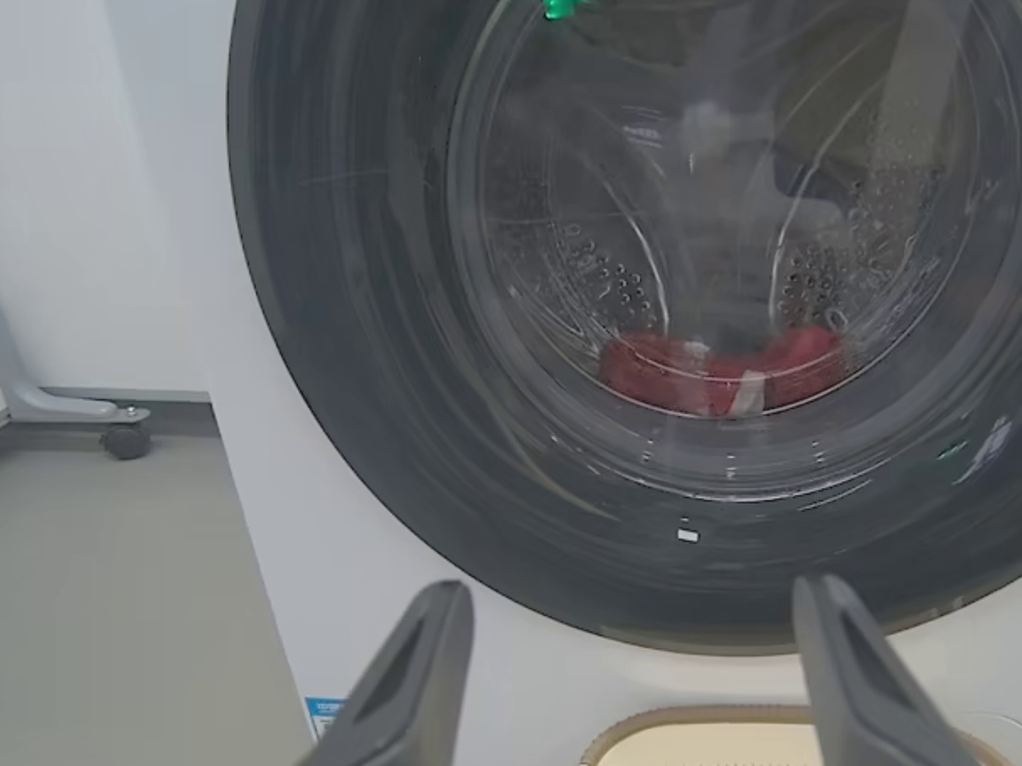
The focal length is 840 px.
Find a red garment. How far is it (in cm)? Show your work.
Pixel: (669, 374)
Opposite edges: (601, 377), (845, 369)
Size in the image = √((845 - 601)² + (377 - 369)²) = 244 px
Real size ≈ 14.7 cm
Depth = focal length × real size / size in the image = 840 × 14.7 / 244 = 50.6 cm
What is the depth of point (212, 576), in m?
0.847
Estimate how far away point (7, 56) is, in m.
0.841
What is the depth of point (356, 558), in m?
0.488
